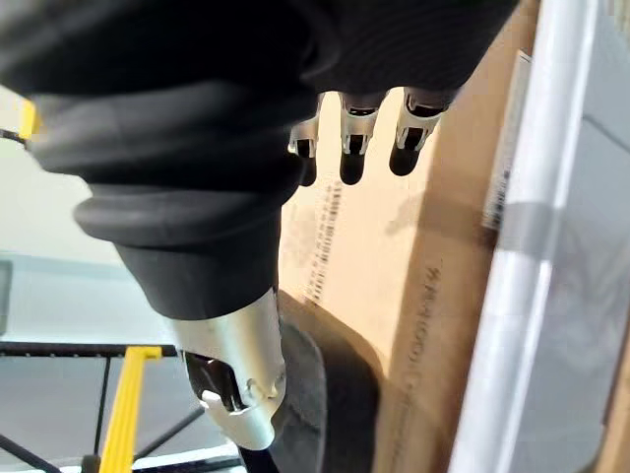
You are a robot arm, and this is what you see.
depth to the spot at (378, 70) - 0.066 m.
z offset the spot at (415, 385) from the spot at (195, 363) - 0.089 m.
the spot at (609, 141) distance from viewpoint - 0.171 m.
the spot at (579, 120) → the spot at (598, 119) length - 0.015 m.
